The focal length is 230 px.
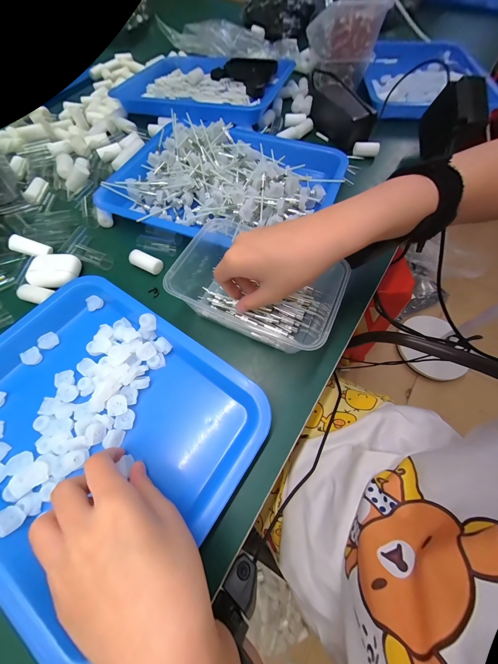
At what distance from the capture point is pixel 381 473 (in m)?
0.319

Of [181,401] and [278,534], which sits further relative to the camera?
[278,534]

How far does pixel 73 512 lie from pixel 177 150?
44.3cm

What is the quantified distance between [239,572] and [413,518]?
0.641 ft

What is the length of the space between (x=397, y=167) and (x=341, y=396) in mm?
428

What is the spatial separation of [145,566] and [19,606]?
117 mm

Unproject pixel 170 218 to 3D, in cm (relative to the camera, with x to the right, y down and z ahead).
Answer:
(-11.6, -16.7, 34.1)

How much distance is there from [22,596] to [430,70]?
103.5 cm

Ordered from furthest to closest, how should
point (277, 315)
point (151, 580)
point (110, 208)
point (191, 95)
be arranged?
1. point (191, 95)
2. point (110, 208)
3. point (277, 315)
4. point (151, 580)

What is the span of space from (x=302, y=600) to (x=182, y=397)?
1.157 ft

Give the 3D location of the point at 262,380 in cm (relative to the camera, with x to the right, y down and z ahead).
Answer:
(1.5, 5.3, 25.2)

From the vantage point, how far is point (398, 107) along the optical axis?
48.0 cm

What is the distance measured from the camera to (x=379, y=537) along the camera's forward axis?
261mm

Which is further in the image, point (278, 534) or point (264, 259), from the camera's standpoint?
point (278, 534)

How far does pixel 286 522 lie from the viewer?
36.3 centimetres

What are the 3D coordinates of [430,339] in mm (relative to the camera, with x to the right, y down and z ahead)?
(319, 13, 407)

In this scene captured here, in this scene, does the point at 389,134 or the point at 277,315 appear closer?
the point at 277,315

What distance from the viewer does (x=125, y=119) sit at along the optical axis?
453 millimetres

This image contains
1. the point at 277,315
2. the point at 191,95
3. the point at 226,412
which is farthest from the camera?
the point at 191,95

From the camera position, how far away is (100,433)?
220mm

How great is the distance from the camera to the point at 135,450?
21.7 cm

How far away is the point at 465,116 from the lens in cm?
34.0

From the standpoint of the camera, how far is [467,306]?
4.309ft
